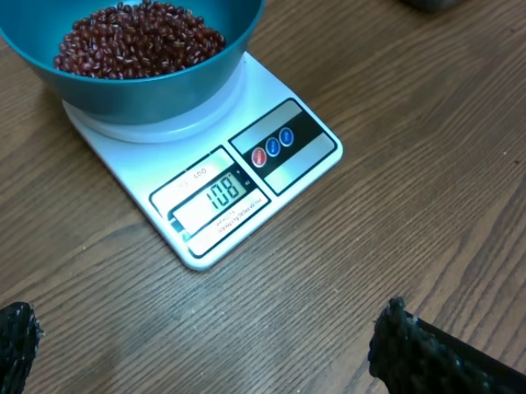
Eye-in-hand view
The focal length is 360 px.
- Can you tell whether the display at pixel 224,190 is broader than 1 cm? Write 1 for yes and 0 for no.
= 1
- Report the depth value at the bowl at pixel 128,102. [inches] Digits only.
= 7.9
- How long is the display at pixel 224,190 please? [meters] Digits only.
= 0.051
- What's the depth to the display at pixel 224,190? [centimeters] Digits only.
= 25.0
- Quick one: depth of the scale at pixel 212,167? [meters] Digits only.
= 0.254
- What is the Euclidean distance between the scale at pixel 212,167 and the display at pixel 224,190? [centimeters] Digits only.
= 1.9
